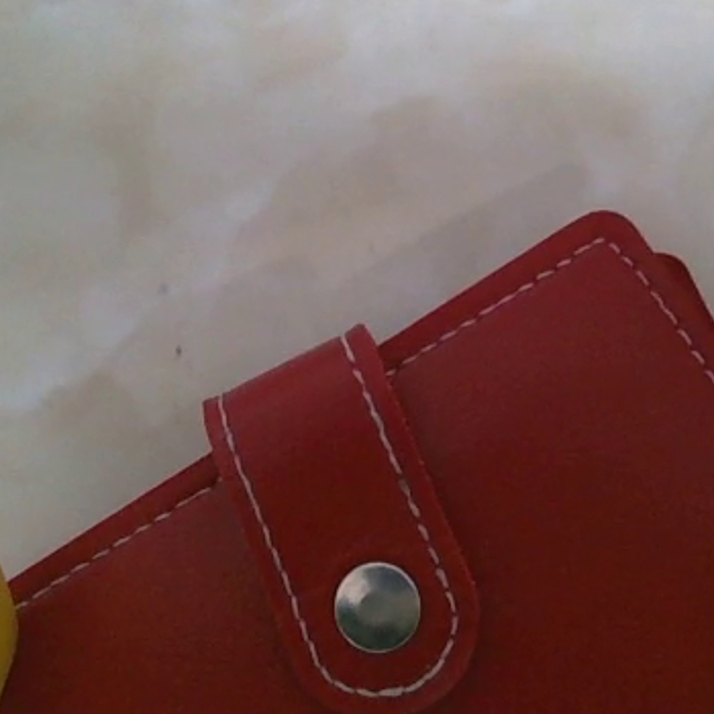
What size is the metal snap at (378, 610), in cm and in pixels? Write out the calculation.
True size ~ 1.0 cm
Endpoints: (378, 562), (378, 653)
Size in pixels = 653 - 562 = 91 px
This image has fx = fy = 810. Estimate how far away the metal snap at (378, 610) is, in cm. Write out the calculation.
Depth = focal length * true size / size in pixels = 810 * 1.0 / 91 = 8.9 cm
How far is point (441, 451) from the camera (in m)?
0.10
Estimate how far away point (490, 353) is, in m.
0.10
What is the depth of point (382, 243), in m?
0.11
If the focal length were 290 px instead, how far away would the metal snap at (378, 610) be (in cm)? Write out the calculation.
Depth = focal length * true size / size in pixels = 290 * 1.0 / 91 = 3.2 cm
